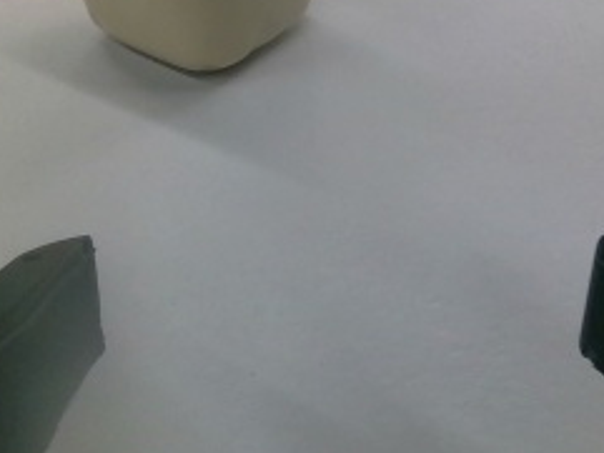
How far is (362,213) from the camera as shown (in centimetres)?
17.8

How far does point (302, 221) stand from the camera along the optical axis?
175 millimetres

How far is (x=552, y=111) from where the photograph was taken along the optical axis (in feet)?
0.71

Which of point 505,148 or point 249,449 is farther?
point 505,148

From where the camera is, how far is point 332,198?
182mm

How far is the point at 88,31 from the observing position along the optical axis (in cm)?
24.8

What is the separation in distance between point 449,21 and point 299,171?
127 millimetres

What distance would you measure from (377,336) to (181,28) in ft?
0.44

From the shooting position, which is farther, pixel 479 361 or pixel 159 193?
pixel 159 193

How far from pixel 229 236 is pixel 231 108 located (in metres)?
0.07

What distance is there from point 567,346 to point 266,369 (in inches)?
3.20

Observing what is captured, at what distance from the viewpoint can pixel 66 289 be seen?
7.9 cm

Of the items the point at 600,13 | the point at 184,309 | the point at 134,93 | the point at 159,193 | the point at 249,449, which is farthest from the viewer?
the point at 600,13

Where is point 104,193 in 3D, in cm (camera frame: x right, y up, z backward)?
(-6.6, 1.1, -18.1)

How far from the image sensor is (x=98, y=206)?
17.8cm

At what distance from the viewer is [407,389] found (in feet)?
0.46

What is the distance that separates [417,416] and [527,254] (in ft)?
0.22

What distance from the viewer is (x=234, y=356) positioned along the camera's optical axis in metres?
0.14

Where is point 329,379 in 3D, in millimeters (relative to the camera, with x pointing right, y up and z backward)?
(7, -39, -140)

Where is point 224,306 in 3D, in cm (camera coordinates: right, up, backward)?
(-2.2, -2.3, -15.4)

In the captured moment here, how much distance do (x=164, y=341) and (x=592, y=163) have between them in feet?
0.52

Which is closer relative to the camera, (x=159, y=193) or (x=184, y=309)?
(x=184, y=309)

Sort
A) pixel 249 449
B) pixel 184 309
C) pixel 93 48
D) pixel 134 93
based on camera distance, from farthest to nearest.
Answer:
1. pixel 93 48
2. pixel 134 93
3. pixel 184 309
4. pixel 249 449
